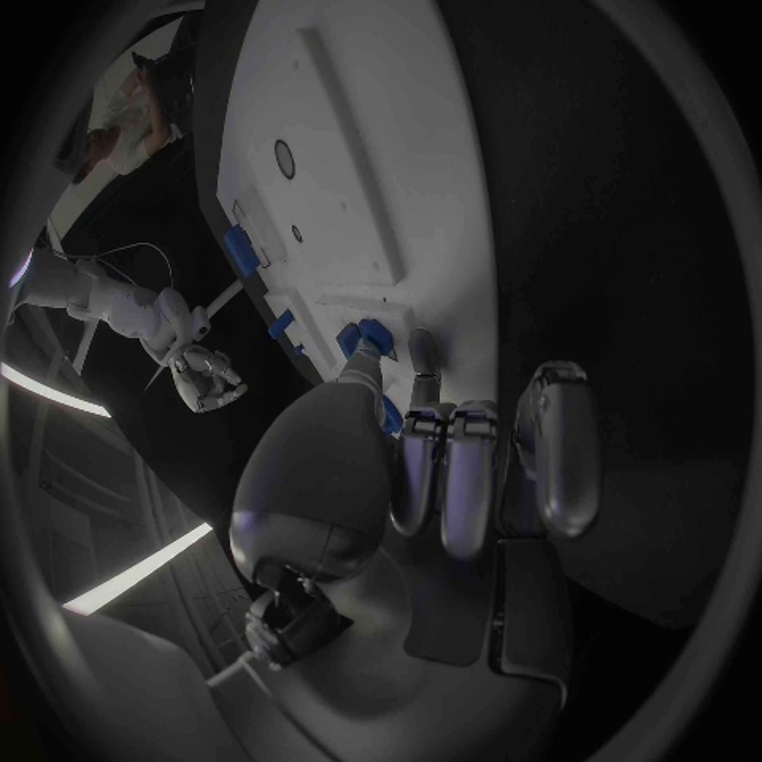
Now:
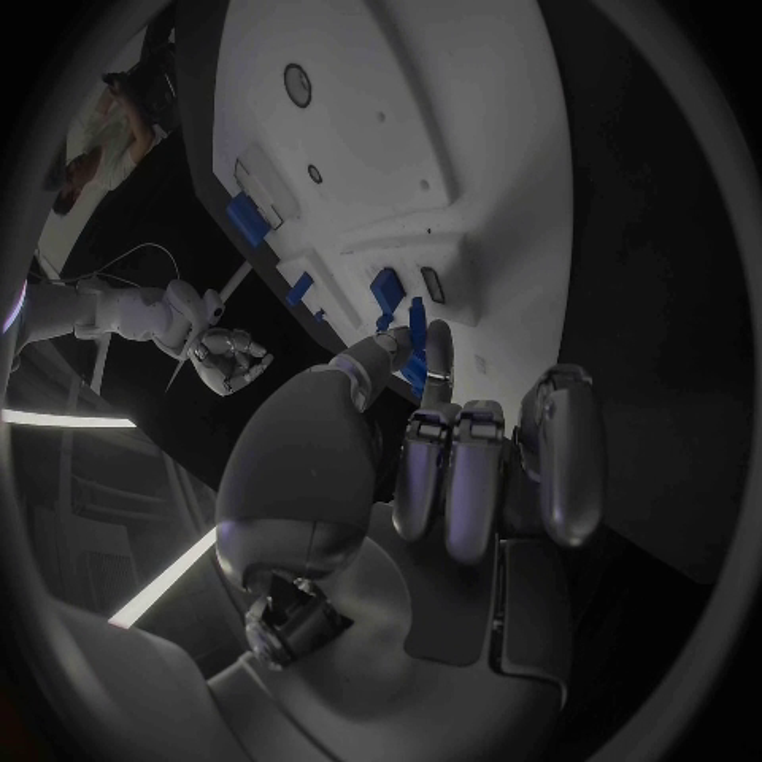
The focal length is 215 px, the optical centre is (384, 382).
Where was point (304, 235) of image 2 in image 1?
[288, 277]
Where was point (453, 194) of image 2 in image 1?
[397, 277]
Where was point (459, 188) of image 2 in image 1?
[404, 273]
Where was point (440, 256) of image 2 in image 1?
[390, 323]
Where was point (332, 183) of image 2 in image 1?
[310, 245]
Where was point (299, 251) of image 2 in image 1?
[284, 289]
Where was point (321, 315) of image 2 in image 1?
[301, 349]
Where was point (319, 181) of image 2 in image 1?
[300, 240]
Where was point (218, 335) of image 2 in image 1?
[198, 353]
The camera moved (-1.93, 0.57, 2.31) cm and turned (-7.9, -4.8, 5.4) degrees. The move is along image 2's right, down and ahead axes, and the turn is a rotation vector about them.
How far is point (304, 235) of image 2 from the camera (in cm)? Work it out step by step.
Same point in image 1: (288, 277)
Lens distortion: too large to triangulate
Depth ≈ 21.1 cm
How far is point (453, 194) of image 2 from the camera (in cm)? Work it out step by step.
Same point in image 1: (397, 277)
Lens distortion: too large to triangulate
Depth ≈ 8.0 cm
